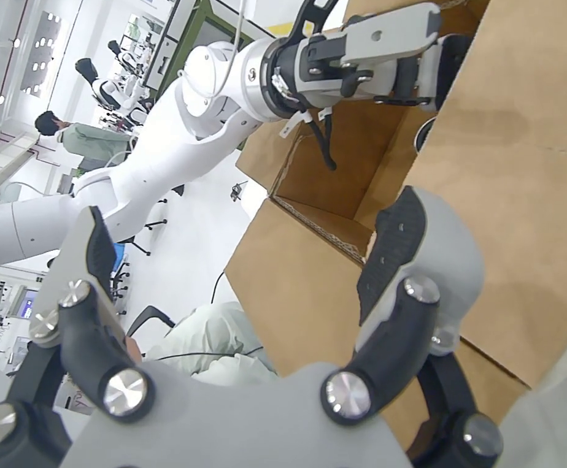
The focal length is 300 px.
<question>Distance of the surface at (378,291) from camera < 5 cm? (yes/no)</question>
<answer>No</answer>
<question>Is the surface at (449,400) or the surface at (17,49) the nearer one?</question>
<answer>The surface at (449,400)</answer>
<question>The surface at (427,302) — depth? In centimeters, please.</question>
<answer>7.7 cm</answer>
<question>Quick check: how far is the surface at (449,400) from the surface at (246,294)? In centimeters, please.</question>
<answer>29.2 cm</answer>
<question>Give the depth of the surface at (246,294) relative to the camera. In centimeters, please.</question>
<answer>35.5 cm</answer>
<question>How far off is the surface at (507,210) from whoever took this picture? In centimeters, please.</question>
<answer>17.0 cm</answer>
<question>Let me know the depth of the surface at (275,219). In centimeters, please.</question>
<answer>36.4 cm</answer>
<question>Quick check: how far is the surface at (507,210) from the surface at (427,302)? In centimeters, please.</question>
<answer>13.2 cm</answer>
